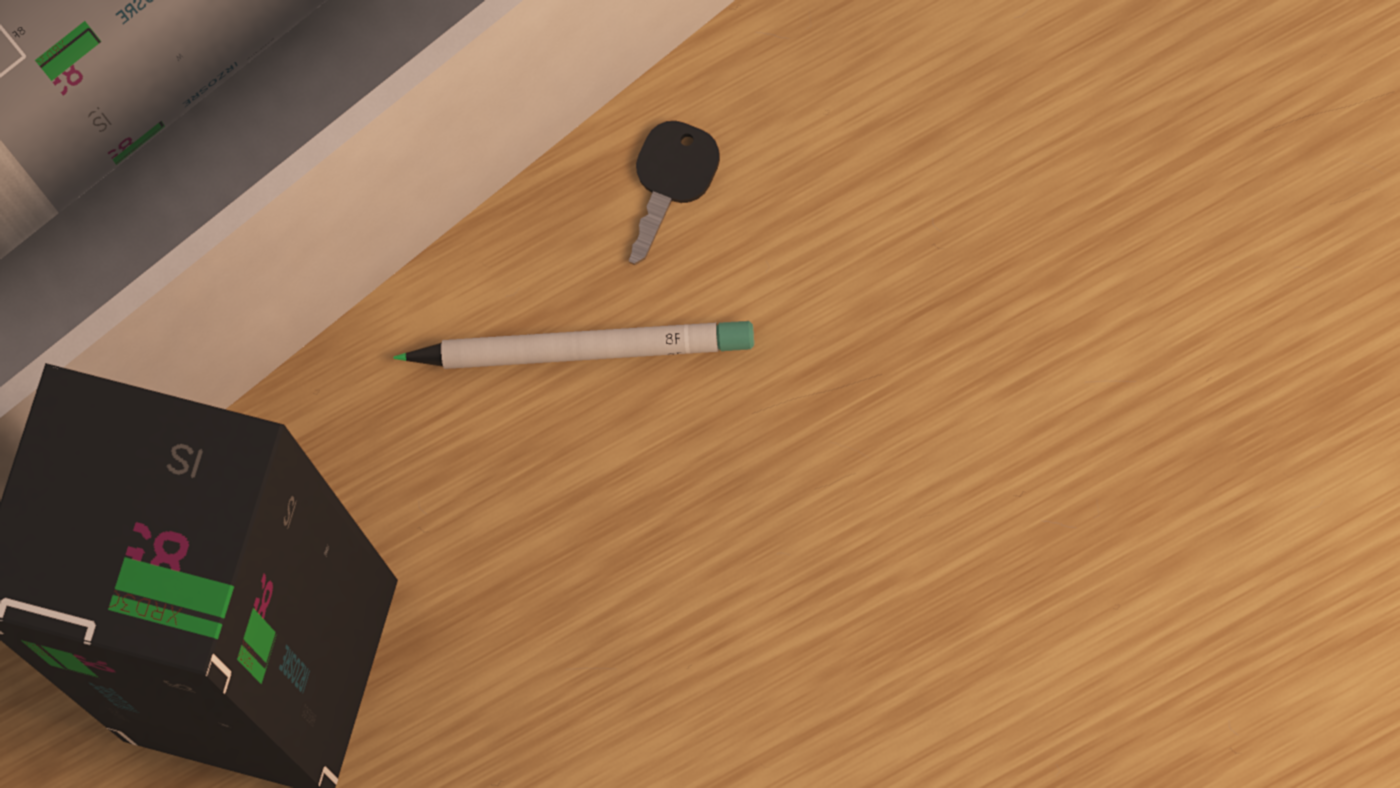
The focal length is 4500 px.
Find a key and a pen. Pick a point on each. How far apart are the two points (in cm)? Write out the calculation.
Key: pixel (672, 175), depth ~ 137.7 cm
Pen: pixel (585, 345), depth ~ 136.0 cm
Gap in the image plane ~ 5.8 cm
Depth gap = 137.7 - 136.0 = 1.7 cm
Total distance = sqrt(gap in the image plane**2 + depth gap**2) = sqrt(5.8**2 + 1.7**2) = 6.0 cm
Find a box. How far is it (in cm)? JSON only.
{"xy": [189, 579], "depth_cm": 116.0}
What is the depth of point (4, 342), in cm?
138.3
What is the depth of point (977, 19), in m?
1.38
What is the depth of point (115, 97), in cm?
133.6
